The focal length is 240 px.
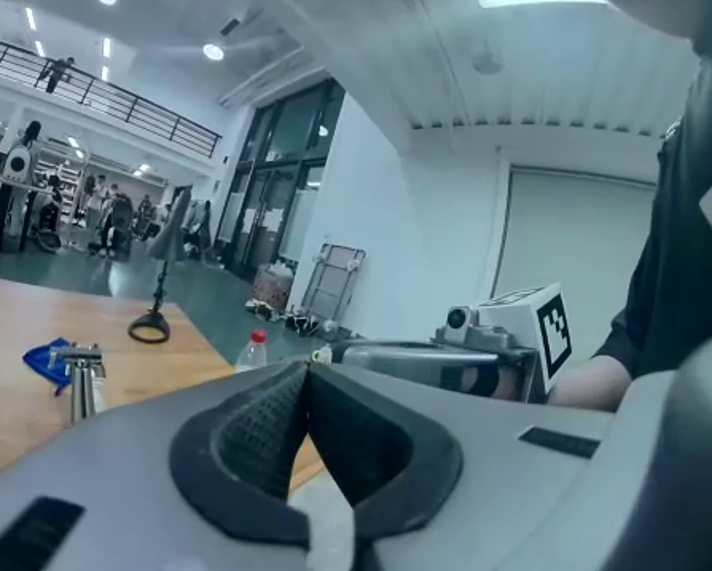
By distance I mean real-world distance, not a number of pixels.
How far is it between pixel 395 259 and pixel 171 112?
234.02 inches

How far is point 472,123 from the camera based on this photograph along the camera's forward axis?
2176 millimetres

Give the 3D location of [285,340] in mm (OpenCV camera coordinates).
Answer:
(-710, 587, 2436)

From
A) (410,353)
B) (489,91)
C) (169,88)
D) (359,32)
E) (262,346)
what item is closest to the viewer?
(410,353)

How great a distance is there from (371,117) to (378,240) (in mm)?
1318

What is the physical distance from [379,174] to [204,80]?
527.4cm

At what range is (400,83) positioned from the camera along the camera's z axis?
68.81 inches

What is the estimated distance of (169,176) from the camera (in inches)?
172.91

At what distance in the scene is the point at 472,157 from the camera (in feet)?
7.53

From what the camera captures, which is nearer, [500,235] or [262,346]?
[262,346]

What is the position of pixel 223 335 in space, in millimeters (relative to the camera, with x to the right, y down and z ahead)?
(-1195, 499, 2015)

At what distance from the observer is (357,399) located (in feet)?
0.28

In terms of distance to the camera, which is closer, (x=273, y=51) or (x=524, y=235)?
(x=524, y=235)

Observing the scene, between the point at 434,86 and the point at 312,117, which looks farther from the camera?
the point at 312,117

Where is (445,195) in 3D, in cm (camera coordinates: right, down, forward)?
(96.7, -91.8, 242.9)

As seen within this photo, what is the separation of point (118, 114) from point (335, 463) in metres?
6.62

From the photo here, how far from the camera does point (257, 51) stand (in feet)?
10.22

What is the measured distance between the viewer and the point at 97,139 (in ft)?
8.70

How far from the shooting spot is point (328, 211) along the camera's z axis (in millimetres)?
3080

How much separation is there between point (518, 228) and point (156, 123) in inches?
272.21

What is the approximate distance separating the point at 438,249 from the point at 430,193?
2.015 feet

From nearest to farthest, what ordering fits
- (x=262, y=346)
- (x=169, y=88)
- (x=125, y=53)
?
(x=262, y=346) → (x=125, y=53) → (x=169, y=88)

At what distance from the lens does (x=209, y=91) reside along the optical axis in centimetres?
402.2
